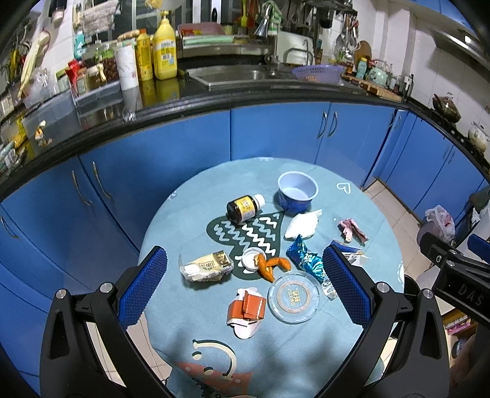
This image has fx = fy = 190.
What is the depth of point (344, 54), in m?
0.901
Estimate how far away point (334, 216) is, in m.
0.385
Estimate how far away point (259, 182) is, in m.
0.451
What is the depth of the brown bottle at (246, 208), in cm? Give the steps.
Physical size ≈ 4.5 cm
Edge pixels: (240, 197), (251, 218)
Size in the image = sqrt((251 - 240)^2 + (218 - 197)^2) = 24 px
Depth = focal length * physical size / size in the image = 190 * 4.5 / 24 = 35.6 cm
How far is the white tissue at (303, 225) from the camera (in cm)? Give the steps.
Physical size ≈ 4.8 cm
Edge pixels: (300, 213), (306, 238)
Size in the image = sqrt((306 - 300)^2 + (238 - 213)^2) = 26 px
Depth = focal length * physical size / size in the image = 190 * 4.8 / 26 = 35.1 cm
